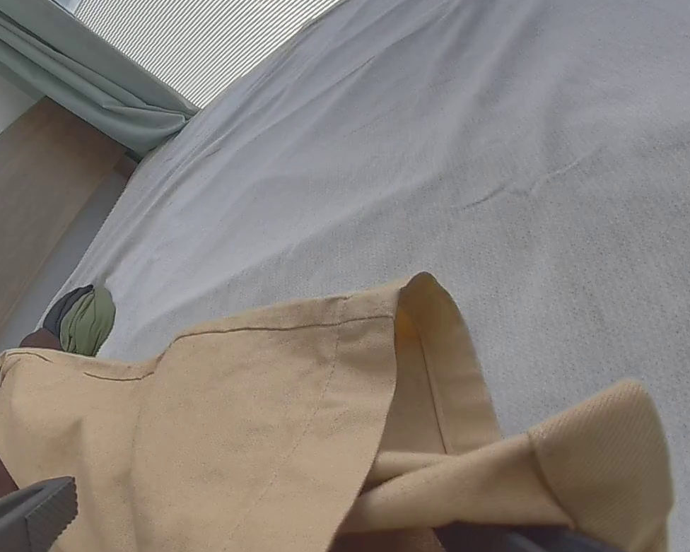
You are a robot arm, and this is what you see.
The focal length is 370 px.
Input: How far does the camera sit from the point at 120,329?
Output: approx. 392 mm
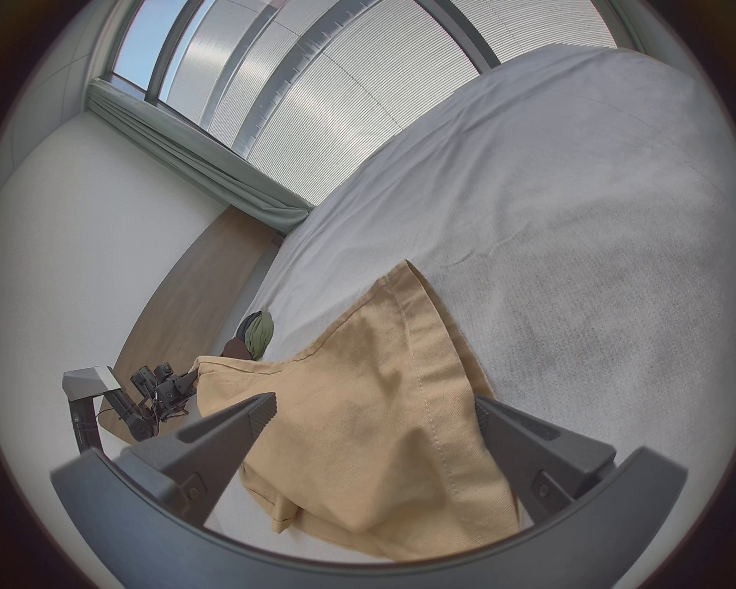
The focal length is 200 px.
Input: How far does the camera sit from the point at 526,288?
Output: approx. 107 mm
